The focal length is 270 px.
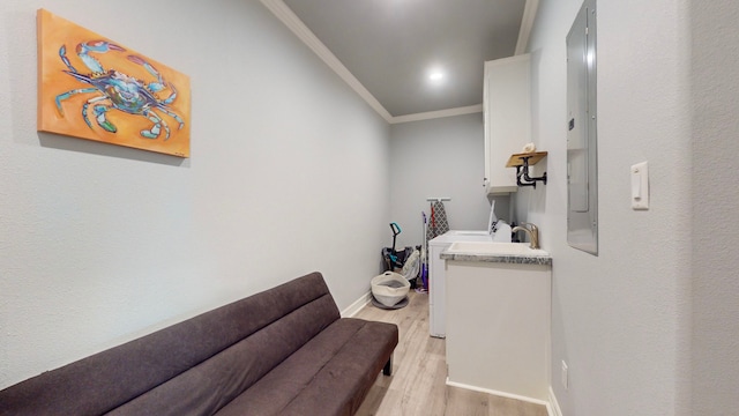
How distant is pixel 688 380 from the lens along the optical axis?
56 cm

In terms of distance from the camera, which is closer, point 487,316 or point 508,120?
point 487,316

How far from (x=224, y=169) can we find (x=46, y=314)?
95cm

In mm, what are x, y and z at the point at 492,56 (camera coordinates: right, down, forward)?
(1282, -1583, 2814)

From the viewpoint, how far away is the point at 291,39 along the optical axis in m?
2.24

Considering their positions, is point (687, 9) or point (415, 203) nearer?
point (687, 9)

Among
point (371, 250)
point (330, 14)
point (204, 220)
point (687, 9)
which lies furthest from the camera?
point (371, 250)

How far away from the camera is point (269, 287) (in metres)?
1.99

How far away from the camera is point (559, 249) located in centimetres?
152

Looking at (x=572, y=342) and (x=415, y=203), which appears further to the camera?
(x=415, y=203)

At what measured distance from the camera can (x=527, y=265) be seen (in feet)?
5.65

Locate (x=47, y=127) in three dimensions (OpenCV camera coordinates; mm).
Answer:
(-1115, -278, 936)

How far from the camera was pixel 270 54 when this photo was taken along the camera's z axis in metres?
2.01

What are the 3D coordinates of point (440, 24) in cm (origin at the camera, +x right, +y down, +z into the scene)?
(61, -158, 233)

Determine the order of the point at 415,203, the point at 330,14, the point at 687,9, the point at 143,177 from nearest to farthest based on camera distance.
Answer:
the point at 687,9
the point at 143,177
the point at 330,14
the point at 415,203

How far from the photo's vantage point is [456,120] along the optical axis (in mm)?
4293

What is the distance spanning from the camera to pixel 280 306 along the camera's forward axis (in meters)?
1.76

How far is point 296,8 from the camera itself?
6.95ft

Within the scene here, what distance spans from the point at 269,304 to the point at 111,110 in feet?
4.09

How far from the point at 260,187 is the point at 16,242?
1.13 m

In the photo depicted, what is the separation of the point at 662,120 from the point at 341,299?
285 centimetres

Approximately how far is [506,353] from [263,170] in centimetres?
207

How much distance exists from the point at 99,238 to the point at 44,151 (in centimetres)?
35
